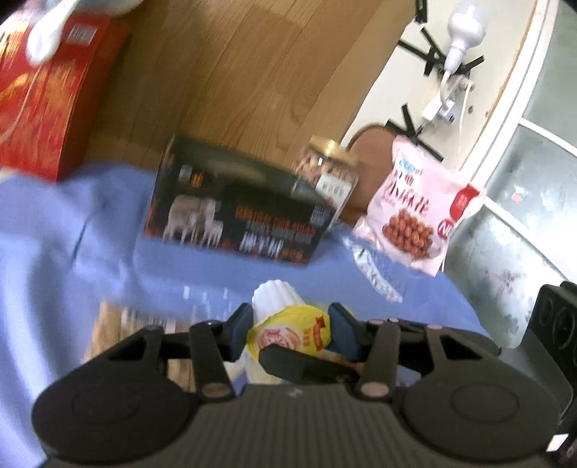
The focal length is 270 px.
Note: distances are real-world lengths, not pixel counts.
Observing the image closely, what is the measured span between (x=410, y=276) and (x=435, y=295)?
6.1 centimetres

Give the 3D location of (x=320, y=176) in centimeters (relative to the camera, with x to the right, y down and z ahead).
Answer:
(3.7, -10.5, 39.3)

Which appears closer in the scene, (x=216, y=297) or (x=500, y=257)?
(x=216, y=297)

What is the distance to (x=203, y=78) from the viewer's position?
0.324 meters

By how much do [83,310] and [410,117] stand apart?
2.028 feet

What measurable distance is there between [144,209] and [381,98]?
45.6 cm

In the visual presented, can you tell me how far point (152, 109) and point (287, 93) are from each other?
8.46 inches

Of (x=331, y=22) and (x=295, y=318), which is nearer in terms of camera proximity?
(x=295, y=318)

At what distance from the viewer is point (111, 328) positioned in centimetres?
13.2

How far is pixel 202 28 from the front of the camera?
0.272m

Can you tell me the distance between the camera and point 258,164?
36.5 centimetres

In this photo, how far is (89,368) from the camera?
0.054m

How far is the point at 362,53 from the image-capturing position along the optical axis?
37.1 centimetres

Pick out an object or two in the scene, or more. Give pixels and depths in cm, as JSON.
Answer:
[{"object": "seed bag", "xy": [107, 334], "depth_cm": 12.7}, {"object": "black open tin box", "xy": [237, 212], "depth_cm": 26.2}, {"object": "yellow-and-white snack packet", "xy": [288, 334], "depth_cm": 13.4}, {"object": "nut jar", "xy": [327, 173], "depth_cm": 39.8}, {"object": "pink snack bag", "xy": [415, 212], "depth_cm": 49.1}]

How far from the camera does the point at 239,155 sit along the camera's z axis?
1.146 feet

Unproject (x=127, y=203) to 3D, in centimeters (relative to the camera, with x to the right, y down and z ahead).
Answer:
(-18.9, -4.9, 25.7)

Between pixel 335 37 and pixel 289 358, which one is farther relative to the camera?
pixel 335 37

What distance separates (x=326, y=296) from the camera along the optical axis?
30.2 centimetres
